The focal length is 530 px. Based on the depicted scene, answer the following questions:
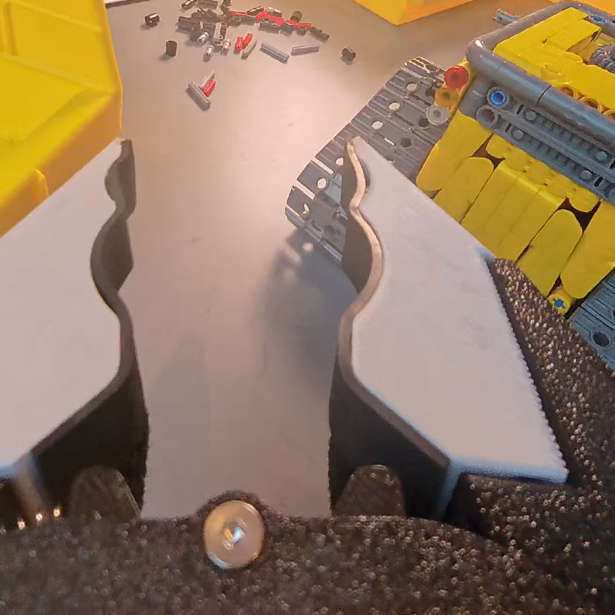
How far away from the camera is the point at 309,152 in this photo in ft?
0.994

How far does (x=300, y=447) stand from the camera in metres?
0.207

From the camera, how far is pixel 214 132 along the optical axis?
0.965 feet

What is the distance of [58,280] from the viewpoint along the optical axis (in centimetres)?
8.5

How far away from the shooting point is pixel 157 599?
0.053 meters

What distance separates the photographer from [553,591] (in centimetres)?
5.8

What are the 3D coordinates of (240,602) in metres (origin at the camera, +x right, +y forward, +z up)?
(-0.007, 0.054, -0.026)

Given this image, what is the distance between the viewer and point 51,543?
0.055 meters

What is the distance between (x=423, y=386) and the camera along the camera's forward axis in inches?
3.04

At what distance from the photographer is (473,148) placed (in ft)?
0.647
